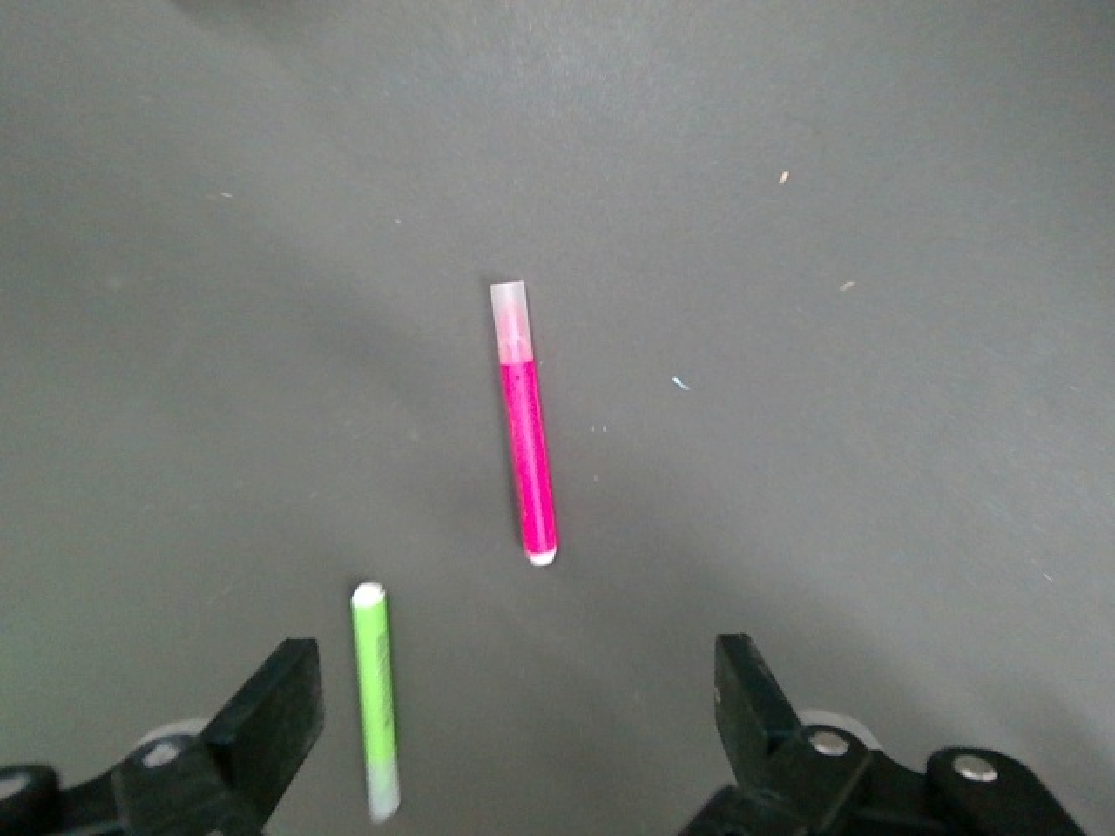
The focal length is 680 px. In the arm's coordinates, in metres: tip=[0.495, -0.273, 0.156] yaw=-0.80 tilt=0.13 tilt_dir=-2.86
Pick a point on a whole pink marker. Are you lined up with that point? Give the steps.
Whole pink marker: pixel (525, 424)
Going straight down, the gripper lands at: (562, 485)
Error right in the picture ≈ -0.016 m
Error up in the picture ≈ 0.032 m
Picture right, in the arm's axes = (cos(yaw), sin(yaw)) = (cos(-0.80), sin(-0.80)) = (0.697, -0.717)
Picture up, in the arm's axes = (-sin(yaw), cos(yaw)) = (0.717, 0.697)
Move = error right × picture right + error up × picture up = -0.016 × (0.697, -0.717) + 0.032 × (0.717, 0.697) = (0.012, 0.034) m
Goal = tip + move = (0.495, -0.273) + (0.012, 0.034) = (0.507, -0.239) m
Length of the move = √(0.012² + 0.034²) = 0.036 m
Lined up (within 0.02 m)? 0.036 ≥ 0.02, so no
